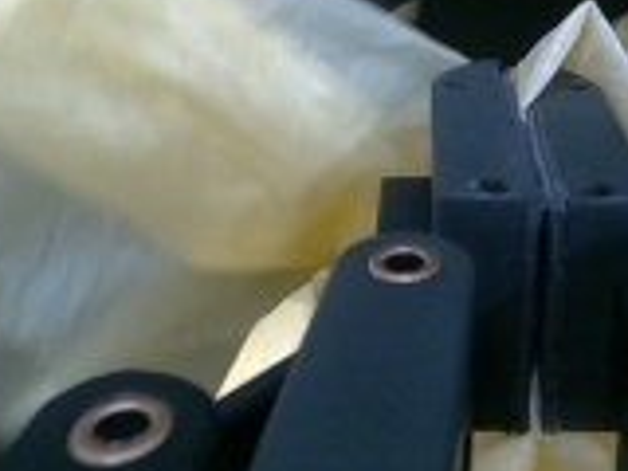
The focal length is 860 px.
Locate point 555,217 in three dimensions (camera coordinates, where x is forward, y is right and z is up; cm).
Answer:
(8.4, 2.4, 0.2)

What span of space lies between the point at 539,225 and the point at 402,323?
0.91 inches

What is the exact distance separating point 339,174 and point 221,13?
0.081 ft

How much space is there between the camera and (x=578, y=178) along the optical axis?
86 mm

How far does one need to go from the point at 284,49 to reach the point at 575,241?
44 mm

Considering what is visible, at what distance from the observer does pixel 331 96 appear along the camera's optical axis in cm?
10.7

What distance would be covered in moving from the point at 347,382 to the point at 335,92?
51 millimetres

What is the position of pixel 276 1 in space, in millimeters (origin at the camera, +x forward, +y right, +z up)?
(106, -4, 29)

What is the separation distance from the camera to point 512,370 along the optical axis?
0.088m

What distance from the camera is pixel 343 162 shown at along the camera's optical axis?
0.110m

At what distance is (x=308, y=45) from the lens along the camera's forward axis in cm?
10.6

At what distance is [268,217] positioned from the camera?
0.117m

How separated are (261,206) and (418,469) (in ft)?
0.209

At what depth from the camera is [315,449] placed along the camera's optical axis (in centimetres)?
6.0

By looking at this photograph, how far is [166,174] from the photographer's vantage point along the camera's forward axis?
11.5 cm

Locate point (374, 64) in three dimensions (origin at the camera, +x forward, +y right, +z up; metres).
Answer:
(0.109, 0.008, 0.022)

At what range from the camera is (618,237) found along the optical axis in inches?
3.26
